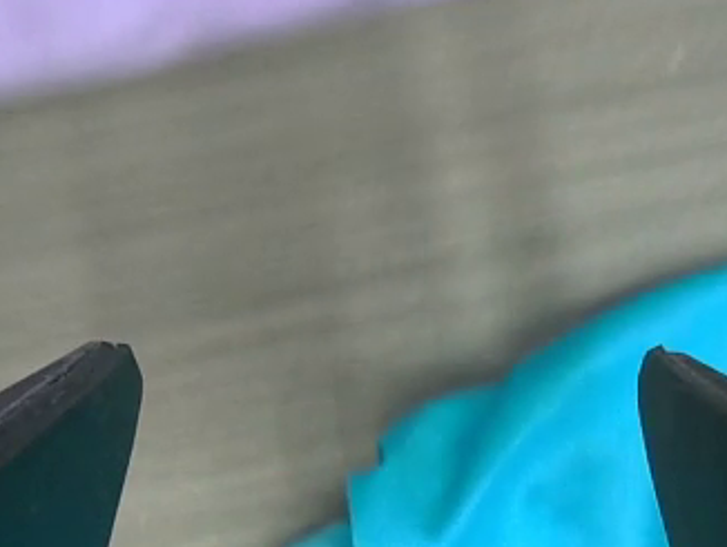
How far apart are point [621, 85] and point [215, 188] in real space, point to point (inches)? 5.3 inches
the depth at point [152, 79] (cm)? 28.6 centimetres
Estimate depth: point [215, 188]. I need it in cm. 28.5 centimetres
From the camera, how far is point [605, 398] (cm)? 25.8 centimetres
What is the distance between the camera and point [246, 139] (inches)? 11.2 inches
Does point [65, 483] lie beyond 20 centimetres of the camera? no
